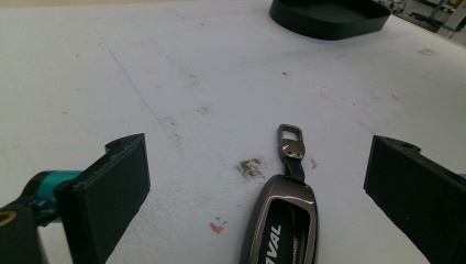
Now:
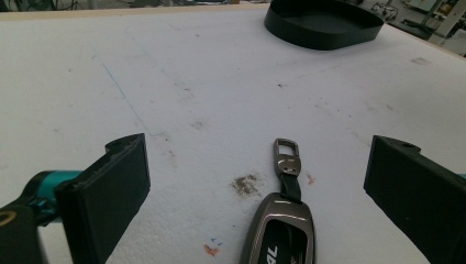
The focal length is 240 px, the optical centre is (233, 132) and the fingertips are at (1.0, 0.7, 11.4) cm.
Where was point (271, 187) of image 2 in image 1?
[275, 170]
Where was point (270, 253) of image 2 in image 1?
[274, 231]
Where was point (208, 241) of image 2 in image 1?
[213, 219]
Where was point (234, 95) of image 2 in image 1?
[239, 82]
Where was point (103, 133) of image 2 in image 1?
[111, 116]
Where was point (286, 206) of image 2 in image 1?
[289, 187]
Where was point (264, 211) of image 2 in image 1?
[267, 193]
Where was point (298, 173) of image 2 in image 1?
[302, 157]
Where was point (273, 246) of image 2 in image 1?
[276, 225]
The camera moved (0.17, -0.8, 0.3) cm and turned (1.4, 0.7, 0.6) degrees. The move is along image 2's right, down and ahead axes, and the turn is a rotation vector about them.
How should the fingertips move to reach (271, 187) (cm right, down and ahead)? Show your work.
Same point in image 1: (275, 170)
Lens distortion: small
Without the rotation = (275, 170) rotated by (-1.4, -0.7, -0.6) degrees = (273, 176)
Disparity in y = 176 - 187 = -11 px
Pixels from centre = 176 - 132 = 44 px
Depth = (focal length * move down - pixels from centre * move ahead) / disparity = (240 * (-0.8) - 44 * 0.3) / (-11) = (-192 - 13.2) / (-11) = -205.2 / (-11) = 18.7 cm
Right of the camera = (x - centre x) * depth / focal length = (271 - 233) * 18.7 / 240 = 3.0 cm
Down from the camera = (y - centre y) * depth / focal length = (187 - 132) * 18.7 / 240 = 4.3 cm
From the fingertips = (right, down, depth) - fingertips = (3.0, 4.3, 18.7) - (1.0, 0.7, 11.4) = (2.0, 3.6, 7.3) cm
Between the fingers? no
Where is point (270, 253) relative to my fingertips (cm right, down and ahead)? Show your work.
Same point in image 1: (274, 231)
Lens distortion: small
Without the rotation = (274, 231) rotated by (-1.4, -0.7, -0.6) degrees = (272, 237)
Disparity in y = 237 - 253 = -16 px
Pixels from centre = 237 - 132 = 105 px
Depth = (focal length * move down - pixels from centre * move ahead) / disparity = (240 * (-0.8) - 105 * 0.3) / (-16) = (-192 - 31.5) / (-16) = -223.5 / (-16) = 14.0 cm
Right of the camera = (x - centre x) * depth / focal length = (270 - 233) * 14.0 / 240 = 2.2 cm
Down from the camera = (y - centre y) * depth / focal length = (253 - 132) * 14.0 / 240 = 7.1 cm
From the fingertips = (right, down, depth) - fingertips = (2.2, 7.1, 14.0) - (1.0, 0.7, 11.4) = (1.2, 6.4, 2.6) cm
Between the fingers? no
